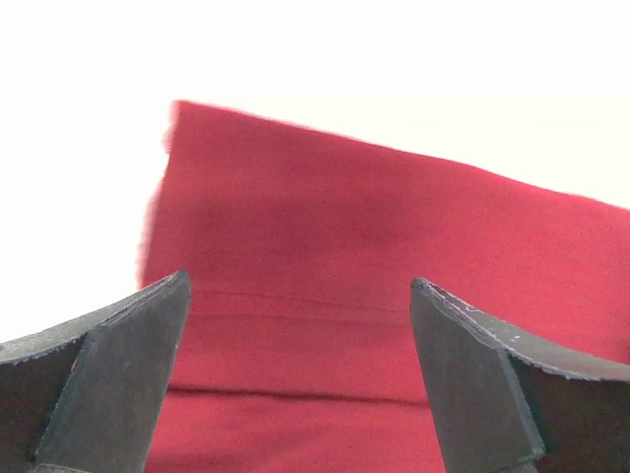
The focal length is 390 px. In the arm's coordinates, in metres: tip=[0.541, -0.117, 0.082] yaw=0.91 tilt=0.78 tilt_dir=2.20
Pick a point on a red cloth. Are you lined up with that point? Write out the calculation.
Red cloth: at (300, 231)
Where the gripper would land if lowered straight down: (275, 258)
Offset right in the image ≈ 0.013 m
Offset up in the image ≈ 0.014 m
Image right, in the arm's axes = (cos(yaw), sin(yaw)) = (cos(0.91), sin(0.91)) = (0.614, 0.790)
Image up, in the arm's axes = (-sin(yaw), cos(yaw)) = (-0.790, 0.614)
Move = offset right * image right + offset up * image up = 0.013 * (0.614, 0.790) + 0.014 * (-0.790, 0.614) = (-0.003, 0.019) m
New position = tip + move = (0.541, -0.117) + (-0.003, 0.019) = (0.538, -0.098) m
Distance to move = sqrt((-0.003)^2 + 0.019^2) = 0.019 m
Lined up (within 0.02 m)? 0.019 < 0.02, so yes
